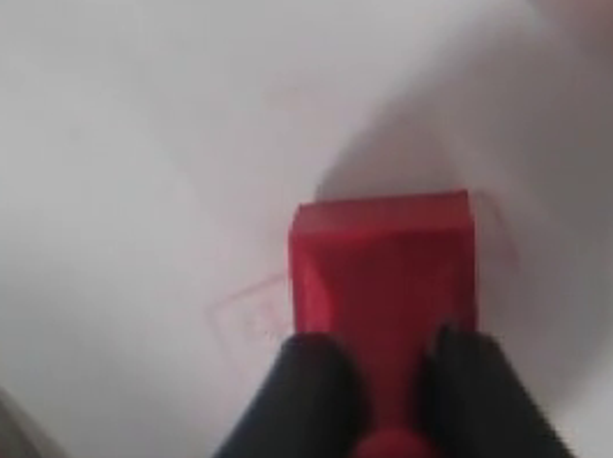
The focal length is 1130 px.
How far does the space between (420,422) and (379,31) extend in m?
0.041

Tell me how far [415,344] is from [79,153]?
0.042 metres

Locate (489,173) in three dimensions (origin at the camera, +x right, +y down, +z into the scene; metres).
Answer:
(0.020, -0.006, 0.123)

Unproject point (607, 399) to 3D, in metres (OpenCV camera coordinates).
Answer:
(0.034, 0.019, 0.130)

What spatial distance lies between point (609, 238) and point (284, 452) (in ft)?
0.165

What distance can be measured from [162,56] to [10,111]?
0.69 inches

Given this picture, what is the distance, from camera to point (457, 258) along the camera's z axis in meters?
0.110

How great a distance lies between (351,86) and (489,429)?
4.2cm

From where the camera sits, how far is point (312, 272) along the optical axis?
0.111m

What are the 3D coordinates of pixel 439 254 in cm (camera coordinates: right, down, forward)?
(1.3, 0.2, 11.0)

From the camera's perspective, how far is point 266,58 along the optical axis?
0.120 meters

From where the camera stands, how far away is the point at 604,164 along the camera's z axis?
0.122m

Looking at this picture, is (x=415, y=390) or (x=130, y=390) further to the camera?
(x=130, y=390)

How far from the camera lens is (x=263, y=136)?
123 mm

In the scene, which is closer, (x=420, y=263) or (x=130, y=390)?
(x=420, y=263)

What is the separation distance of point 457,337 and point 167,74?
0.041 metres

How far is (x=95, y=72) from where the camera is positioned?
12.1cm

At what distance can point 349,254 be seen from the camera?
111mm

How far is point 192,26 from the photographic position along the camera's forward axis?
0.392 feet

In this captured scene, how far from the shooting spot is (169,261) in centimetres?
12.7
